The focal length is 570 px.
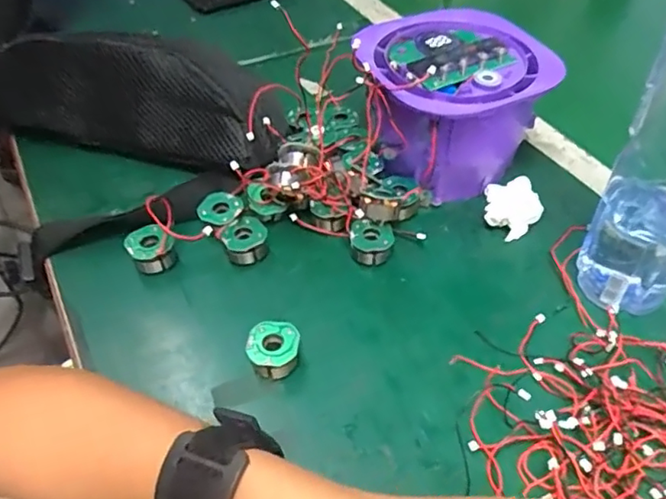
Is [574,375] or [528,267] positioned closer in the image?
[574,375]

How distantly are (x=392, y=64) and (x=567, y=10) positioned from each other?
0.98m

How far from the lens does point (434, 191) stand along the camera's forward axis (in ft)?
1.45

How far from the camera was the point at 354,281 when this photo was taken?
404 mm

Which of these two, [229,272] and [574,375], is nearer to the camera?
[574,375]

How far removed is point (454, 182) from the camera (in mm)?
436

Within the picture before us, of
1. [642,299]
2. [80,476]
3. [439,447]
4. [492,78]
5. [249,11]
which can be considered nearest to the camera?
[80,476]

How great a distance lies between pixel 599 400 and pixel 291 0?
1.916ft

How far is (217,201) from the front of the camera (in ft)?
1.40

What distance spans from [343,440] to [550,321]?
6.27 inches

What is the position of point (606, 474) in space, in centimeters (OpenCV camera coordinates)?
(14.4, 11.8, 29.0)

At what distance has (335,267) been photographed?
0.41 metres

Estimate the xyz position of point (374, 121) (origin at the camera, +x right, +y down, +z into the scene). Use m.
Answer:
(0.030, -0.093, 0.409)

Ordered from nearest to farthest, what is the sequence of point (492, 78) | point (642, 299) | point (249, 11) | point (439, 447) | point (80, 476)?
point (80, 476), point (439, 447), point (642, 299), point (492, 78), point (249, 11)

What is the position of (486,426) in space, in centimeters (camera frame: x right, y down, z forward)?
(8.7, 10.1, 31.8)

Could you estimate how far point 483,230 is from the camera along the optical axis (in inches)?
16.89

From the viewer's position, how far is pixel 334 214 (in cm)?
41.3

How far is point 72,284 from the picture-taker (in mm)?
420

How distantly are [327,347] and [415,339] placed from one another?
0.06 meters

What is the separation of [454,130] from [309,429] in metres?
0.22

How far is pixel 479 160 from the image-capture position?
1.362 feet

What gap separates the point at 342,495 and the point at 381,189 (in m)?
0.24

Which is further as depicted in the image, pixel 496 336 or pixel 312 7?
pixel 312 7
